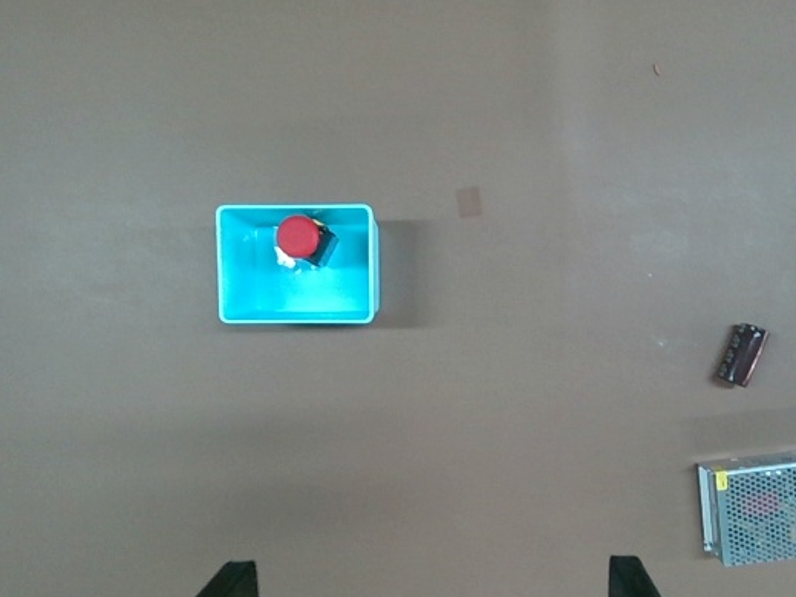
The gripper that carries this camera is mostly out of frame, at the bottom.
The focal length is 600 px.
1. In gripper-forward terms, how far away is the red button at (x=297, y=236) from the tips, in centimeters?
38.0 centimeters.
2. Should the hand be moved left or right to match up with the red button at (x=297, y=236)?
Left.
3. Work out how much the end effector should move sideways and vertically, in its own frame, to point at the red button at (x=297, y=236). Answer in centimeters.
14.9 centimeters left / 12.9 centimeters up.
